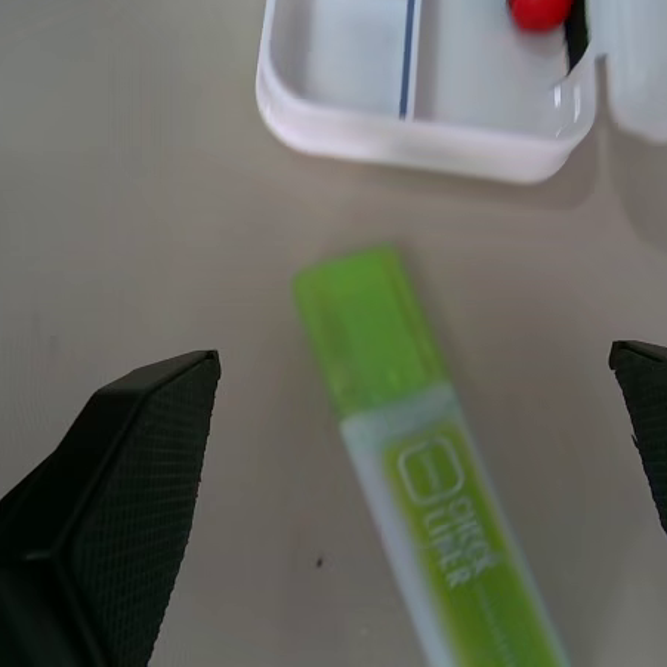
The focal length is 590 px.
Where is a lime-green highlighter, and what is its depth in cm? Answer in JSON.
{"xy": [462, 574], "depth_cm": 12.4}
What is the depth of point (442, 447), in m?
0.13
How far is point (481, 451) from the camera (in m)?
0.14
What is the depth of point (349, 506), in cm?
12.8
